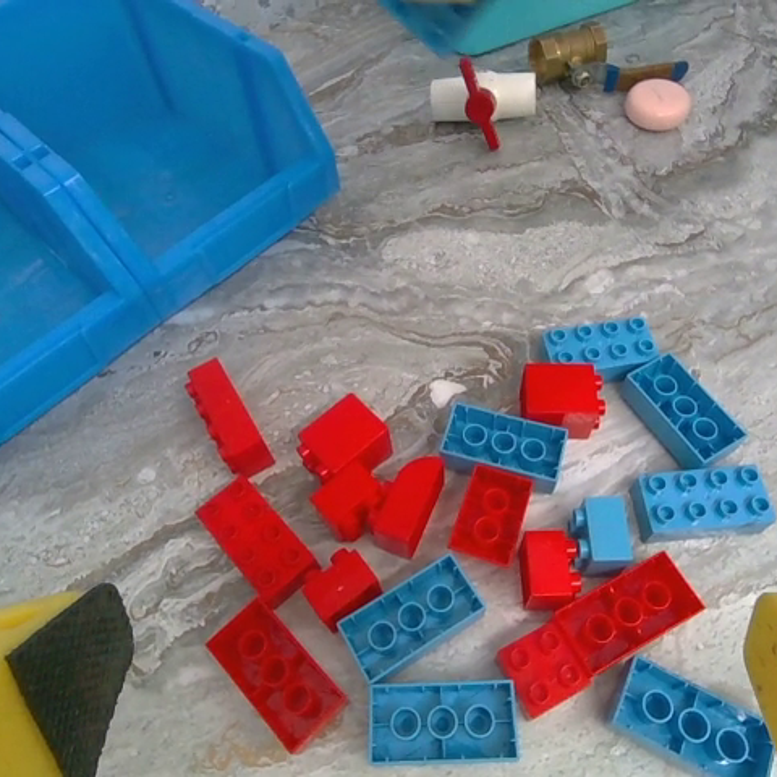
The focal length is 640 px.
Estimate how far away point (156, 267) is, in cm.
36.9
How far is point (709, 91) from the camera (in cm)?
52.3
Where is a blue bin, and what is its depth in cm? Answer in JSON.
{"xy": [486, 25], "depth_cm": 53.7}
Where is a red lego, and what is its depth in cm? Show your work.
Location: (295, 696)
Endpoints: (230, 623), (322, 729)
Apparent span = √((322 − 230)² + (729 − 623)²) = 140 px
Physical span ≈ 6.5 cm
Depth = focal length × physical span ÷ apparent span = 640 × 6.5 ÷ 140 = 29.7 cm
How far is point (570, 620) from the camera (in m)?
0.297
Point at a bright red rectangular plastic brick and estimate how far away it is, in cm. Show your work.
Location: (259, 543)
Endpoints: (220, 491), (297, 589)
Apparent span = √((297 − 220)² + (589 − 491)²) = 125 px
Physical span ≈ 6.7 cm
Depth = focal length × physical span ÷ apparent span = 640 × 6.7 ÷ 125 = 34.3 cm
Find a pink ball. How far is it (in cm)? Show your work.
Location: (659, 104)
Endpoints: (625, 105), (690, 105)
Apparent span = 690 − 625 = 65 px
Physical span ≈ 4.9 cm
Depth = focal length × physical span ÷ apparent span = 640 × 4.9 ÷ 65 = 48.2 cm
